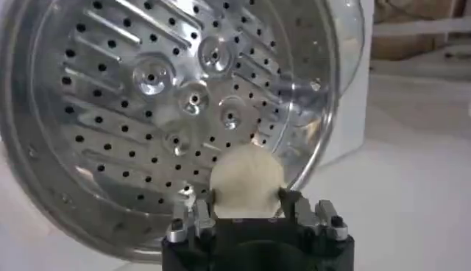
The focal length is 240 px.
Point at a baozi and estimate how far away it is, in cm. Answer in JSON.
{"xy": [246, 182], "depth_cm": 20.0}
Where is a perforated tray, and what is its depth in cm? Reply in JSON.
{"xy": [147, 110], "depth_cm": 24.1}
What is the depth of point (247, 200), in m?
0.20
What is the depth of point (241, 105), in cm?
29.3
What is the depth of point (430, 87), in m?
1.12
